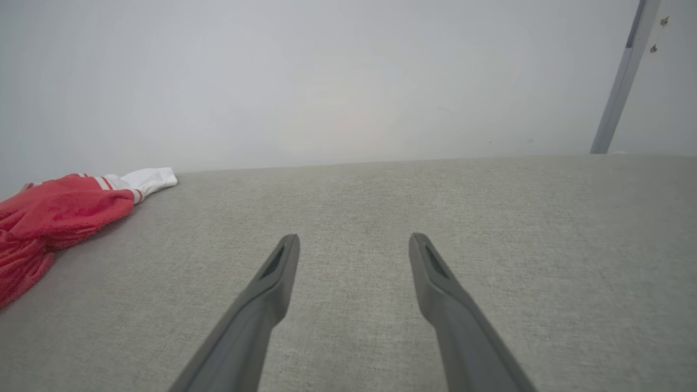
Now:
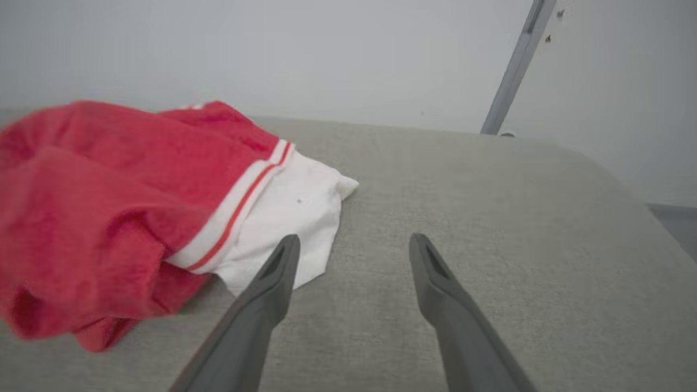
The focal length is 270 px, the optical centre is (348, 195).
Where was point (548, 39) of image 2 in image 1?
[653, 49]
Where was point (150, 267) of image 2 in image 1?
moved
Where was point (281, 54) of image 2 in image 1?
[369, 104]
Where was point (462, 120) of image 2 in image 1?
[565, 145]
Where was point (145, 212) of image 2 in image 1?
moved
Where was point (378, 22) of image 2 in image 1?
[464, 60]
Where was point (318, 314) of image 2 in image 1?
hidden
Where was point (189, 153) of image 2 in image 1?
moved
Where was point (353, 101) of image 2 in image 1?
[440, 139]
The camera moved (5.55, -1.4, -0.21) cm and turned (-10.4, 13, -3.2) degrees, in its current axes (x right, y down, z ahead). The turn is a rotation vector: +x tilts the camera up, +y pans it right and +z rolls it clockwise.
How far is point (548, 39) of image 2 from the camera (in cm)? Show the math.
Match in image 1: (653, 49)
Lens distortion: too large to triangulate
Depth by eye: about 45.4 cm
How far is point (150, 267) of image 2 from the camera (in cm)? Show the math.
Match in image 1: it moved, so can't triangulate
Depth by eye: about 12.0 cm
